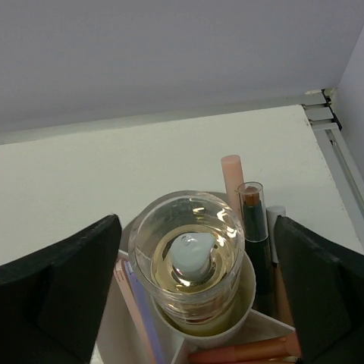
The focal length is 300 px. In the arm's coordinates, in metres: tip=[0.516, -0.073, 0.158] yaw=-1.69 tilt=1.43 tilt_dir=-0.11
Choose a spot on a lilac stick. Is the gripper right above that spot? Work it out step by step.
Lilac stick: at (145, 319)
Where the gripper would land: (195, 222)
Gap right in the picture ≈ -0.038 m
Gap up in the picture ≈ -0.033 m
Picture right, in the arm's axes = (cos(yaw), sin(yaw)) = (cos(-1.69), sin(-1.69)) = (-0.119, -0.993)
Picture up, in the arm's axes = (-sin(yaw), cos(yaw)) = (0.993, -0.119)
Move = gap right · picture right + gap up · picture up = -0.038 · (-0.119, -0.993) + (-0.033) · (0.993, -0.119) = (-0.028, 0.042) m
New position = tip + move = (0.516, -0.073) + (-0.028, 0.042) = (0.488, -0.031) m
Distance to move = √((-0.028)² + 0.042²) = 0.050 m
Lined up (within 0.02 m)? 0.050 ≥ 0.02, so no
